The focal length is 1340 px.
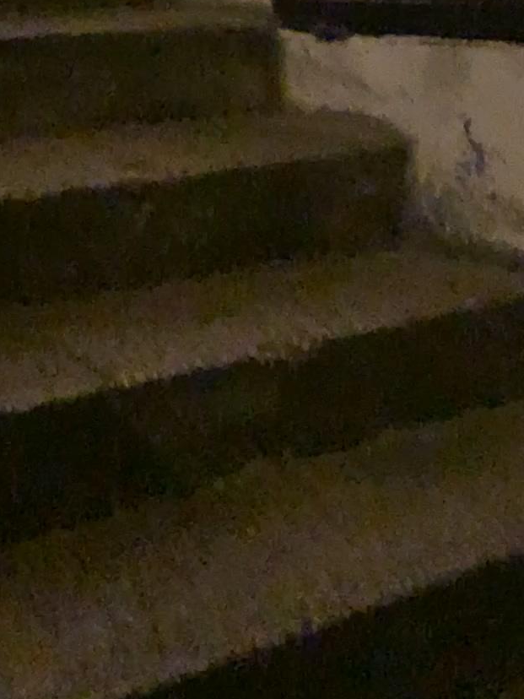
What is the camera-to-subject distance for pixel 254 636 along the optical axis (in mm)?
1341

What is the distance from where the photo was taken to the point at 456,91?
1.95m

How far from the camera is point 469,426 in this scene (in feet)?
5.94

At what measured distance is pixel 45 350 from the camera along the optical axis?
1614mm

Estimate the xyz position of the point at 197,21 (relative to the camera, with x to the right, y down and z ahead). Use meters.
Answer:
(-0.11, -0.54, 2.18)

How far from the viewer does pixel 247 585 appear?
140cm

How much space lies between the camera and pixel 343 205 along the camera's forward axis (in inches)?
81.2

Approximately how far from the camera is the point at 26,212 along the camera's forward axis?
1756 mm

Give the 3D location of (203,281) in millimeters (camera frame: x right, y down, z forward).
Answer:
(-81, -95, 1881)

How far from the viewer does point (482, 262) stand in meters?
1.98

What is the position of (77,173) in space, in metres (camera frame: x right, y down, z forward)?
(-0.25, -0.24, 1.82)

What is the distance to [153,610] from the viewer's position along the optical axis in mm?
1346
